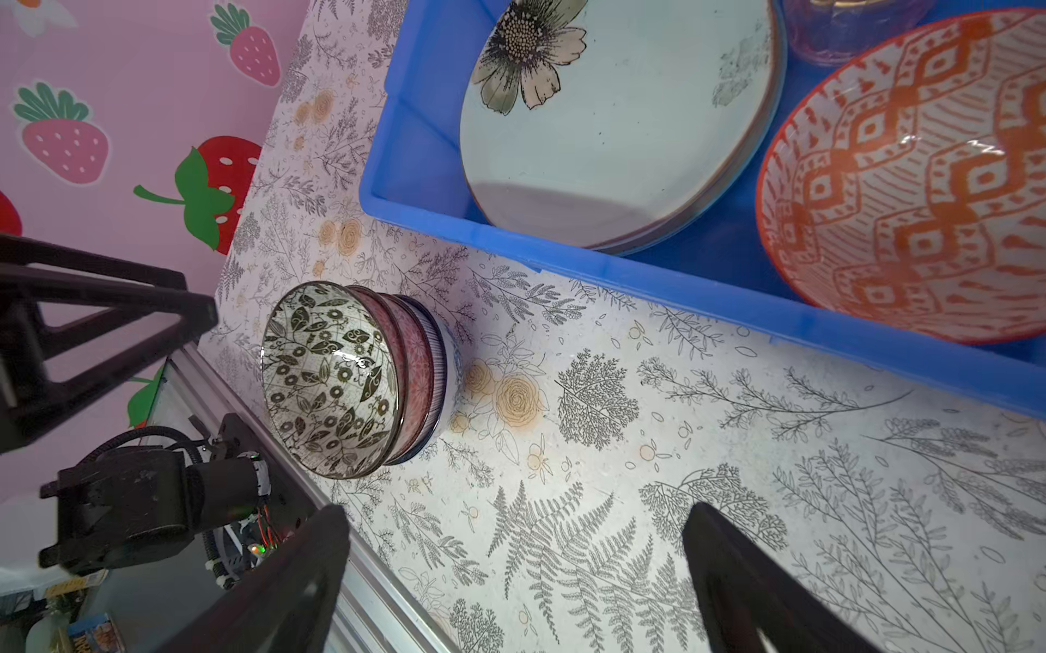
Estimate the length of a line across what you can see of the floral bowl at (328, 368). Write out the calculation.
Physical size ≈ 11.8 cm
Edges: (302, 284), (356, 477)
Apparent size = √((356 - 302)² + (477 - 284)²) = 200 px
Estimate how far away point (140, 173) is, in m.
0.48
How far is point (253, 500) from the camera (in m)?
0.39
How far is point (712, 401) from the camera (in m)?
0.22
